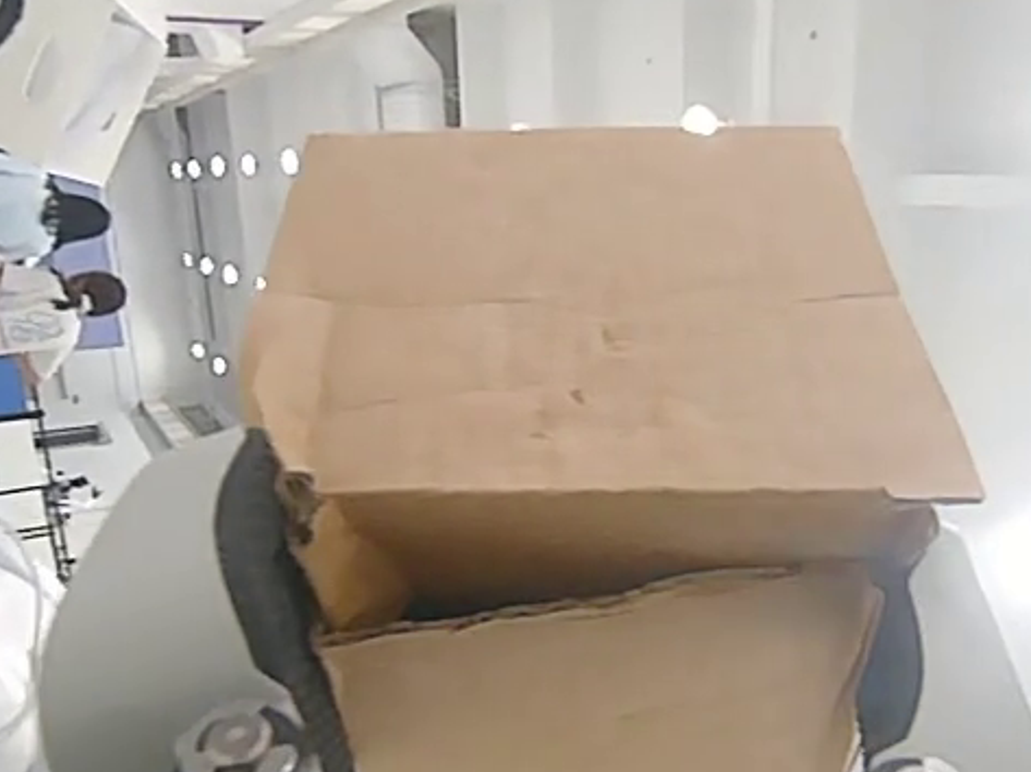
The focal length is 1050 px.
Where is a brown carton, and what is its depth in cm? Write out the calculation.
Location: (609, 421)
Edges: (291, 495), (967, 453)
Span in the image = √((967 - 291)² + (495 - 453)²) = 677 px
Real span ≈ 7.2 cm
Distance from the camera = focal length × real span / span in the image = 1050 × 7.2 / 677 = 11.2 cm
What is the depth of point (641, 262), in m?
0.13
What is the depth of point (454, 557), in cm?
11.5
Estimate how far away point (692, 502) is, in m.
0.11
